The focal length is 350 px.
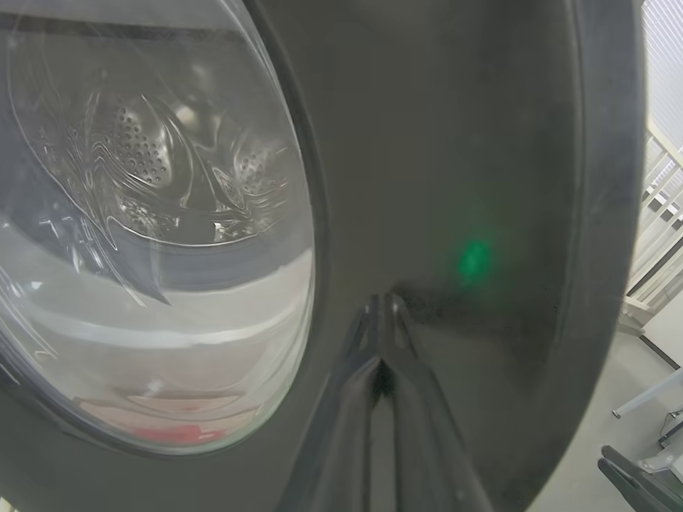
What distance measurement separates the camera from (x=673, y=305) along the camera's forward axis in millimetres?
1942

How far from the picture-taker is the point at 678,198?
5.812 feet

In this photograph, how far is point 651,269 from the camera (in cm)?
200.6

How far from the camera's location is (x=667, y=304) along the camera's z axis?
196.5cm
